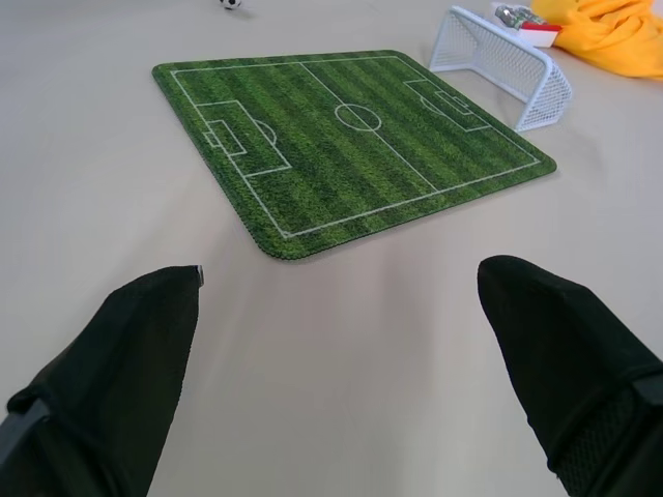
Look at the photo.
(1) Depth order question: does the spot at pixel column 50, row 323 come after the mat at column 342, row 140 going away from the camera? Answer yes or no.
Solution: no
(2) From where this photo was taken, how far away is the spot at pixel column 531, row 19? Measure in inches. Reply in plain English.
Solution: The distance between the lens and the spot at pixel column 531, row 19 is 19.0 in.
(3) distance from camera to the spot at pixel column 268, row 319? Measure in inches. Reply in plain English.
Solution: The range from the camera to the spot at pixel column 268, row 319 is 6.5 in.
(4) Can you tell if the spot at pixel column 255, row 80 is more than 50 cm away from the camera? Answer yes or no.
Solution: no
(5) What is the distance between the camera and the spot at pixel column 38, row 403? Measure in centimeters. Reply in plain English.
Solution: From the lens, the spot at pixel column 38, row 403 is about 5.5 cm away.
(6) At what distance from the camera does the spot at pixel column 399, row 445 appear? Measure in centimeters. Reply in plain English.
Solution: The spot at pixel column 399, row 445 is at a depth of 13.8 cm.
